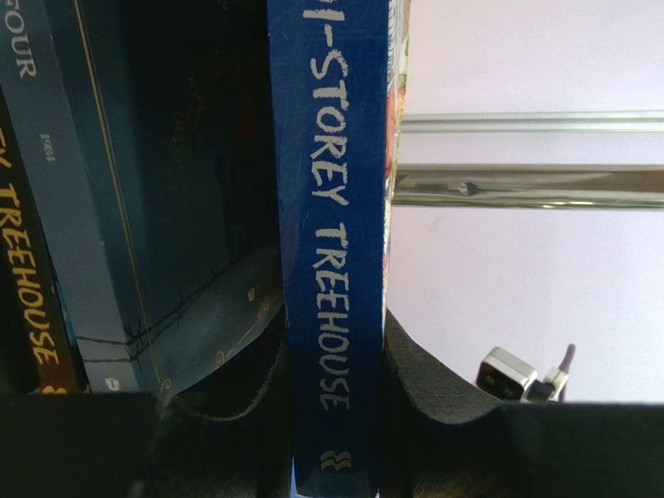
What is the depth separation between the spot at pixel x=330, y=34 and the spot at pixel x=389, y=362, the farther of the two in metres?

0.021 m

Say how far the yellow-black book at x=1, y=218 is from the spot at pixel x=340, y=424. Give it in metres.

0.095 m

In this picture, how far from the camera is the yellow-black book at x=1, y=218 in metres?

0.110 m

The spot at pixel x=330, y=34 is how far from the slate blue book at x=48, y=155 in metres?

0.068 m

